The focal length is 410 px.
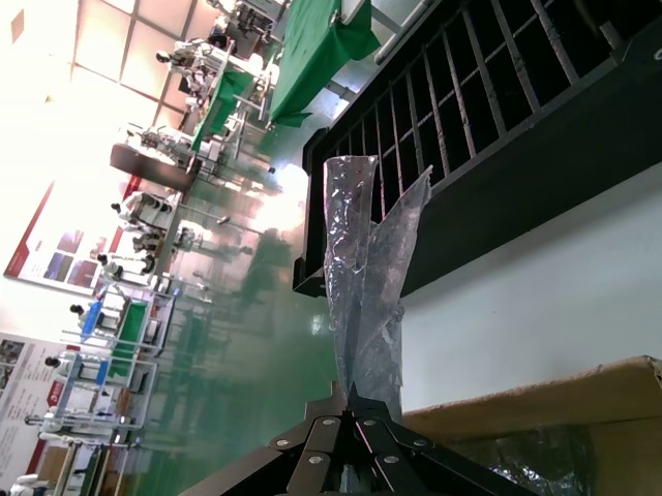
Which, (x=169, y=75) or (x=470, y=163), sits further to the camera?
(x=169, y=75)

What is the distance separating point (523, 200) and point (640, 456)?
0.261m

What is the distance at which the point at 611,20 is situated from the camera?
387 mm

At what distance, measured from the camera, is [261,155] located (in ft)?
16.318

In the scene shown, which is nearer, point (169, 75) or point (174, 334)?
point (174, 334)

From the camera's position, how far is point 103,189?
7009 millimetres

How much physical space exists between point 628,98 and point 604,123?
0.027 metres

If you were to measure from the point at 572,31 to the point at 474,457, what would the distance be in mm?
469

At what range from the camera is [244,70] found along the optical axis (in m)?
5.534

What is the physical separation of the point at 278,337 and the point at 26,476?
15.754 feet

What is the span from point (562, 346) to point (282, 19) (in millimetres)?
5911

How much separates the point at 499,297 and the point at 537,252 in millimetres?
72

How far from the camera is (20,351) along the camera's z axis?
590.7cm

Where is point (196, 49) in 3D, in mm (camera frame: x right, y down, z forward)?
(-1853, -2761, 5643)

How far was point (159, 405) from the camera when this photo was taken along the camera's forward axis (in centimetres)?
545.4

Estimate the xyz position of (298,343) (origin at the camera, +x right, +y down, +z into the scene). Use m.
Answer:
(-0.195, 0.638, 2.654)

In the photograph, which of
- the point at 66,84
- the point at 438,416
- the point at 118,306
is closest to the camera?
the point at 438,416

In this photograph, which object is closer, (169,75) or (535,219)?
(535,219)

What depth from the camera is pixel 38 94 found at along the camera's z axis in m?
6.669

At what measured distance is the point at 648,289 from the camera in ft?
1.246

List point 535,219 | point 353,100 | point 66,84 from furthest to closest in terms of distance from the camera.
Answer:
1. point 66,84
2. point 353,100
3. point 535,219

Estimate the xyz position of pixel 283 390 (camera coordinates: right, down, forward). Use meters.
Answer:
(-0.287, 0.932, 2.620)

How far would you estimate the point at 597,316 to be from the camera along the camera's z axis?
16.09 inches
